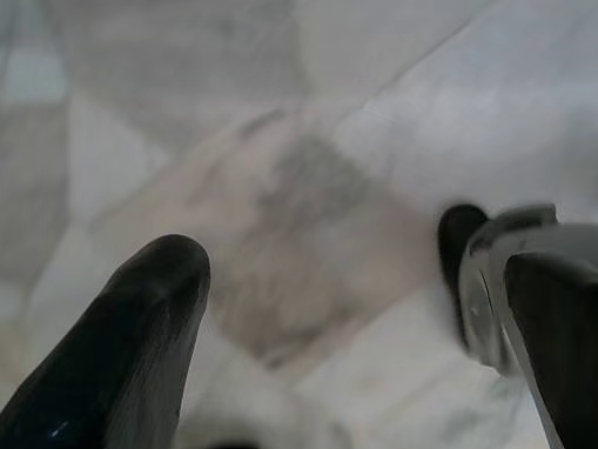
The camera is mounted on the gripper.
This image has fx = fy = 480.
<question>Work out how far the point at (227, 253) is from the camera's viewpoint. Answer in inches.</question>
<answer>25.4 inches.</answer>
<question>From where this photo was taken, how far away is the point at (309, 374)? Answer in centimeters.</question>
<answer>65.8 centimeters.</answer>
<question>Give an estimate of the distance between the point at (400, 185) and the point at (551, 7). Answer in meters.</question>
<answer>0.259 meters.</answer>
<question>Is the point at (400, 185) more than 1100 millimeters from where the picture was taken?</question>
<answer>No.</answer>
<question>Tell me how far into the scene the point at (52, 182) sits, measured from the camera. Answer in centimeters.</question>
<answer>68.2 centimeters.</answer>
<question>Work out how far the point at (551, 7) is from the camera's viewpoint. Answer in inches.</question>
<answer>20.5 inches.</answer>
